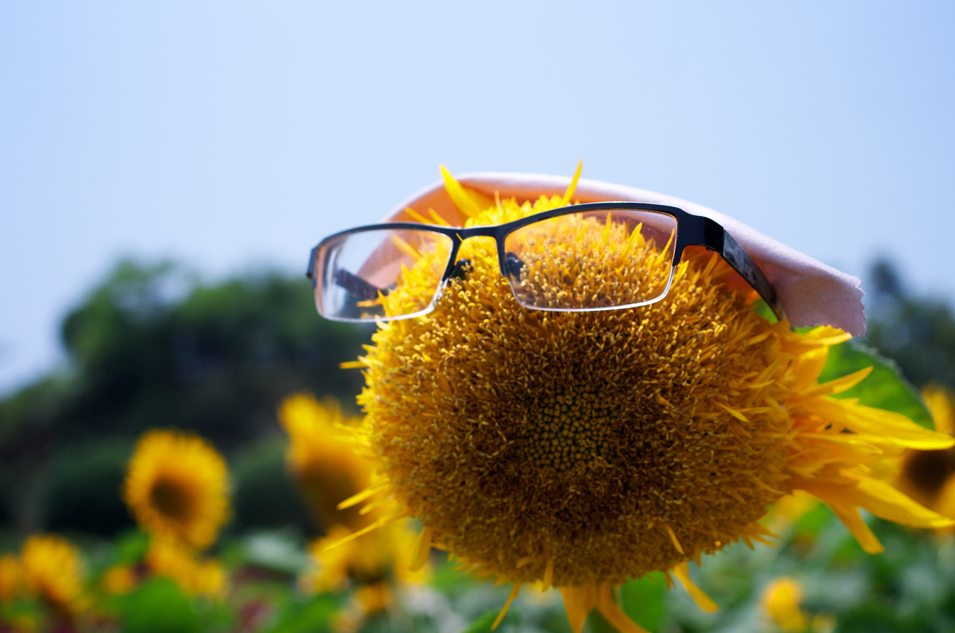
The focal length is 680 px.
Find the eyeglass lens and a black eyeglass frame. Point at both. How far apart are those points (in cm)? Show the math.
Eyeglass lens: pixel (592, 260), depth ≈ 21.2 cm
Black eyeglass frame: pixel (501, 232), depth ≈ 21.6 cm
Difference in the image plane ≈ 3.0 cm
Depth difference = 21.6 - 21.2 = 0.4 cm
Straight-line distance = √(difference in the image plane² + depth difference²) = √(3.0² + 0.4²) = 3.0 cm
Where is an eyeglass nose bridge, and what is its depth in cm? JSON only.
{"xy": [468, 235], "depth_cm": 22.0}
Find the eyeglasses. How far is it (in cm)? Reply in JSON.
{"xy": [527, 259], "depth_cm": 21.5}
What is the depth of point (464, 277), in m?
0.225
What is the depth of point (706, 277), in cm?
21.5
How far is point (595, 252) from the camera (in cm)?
21.3
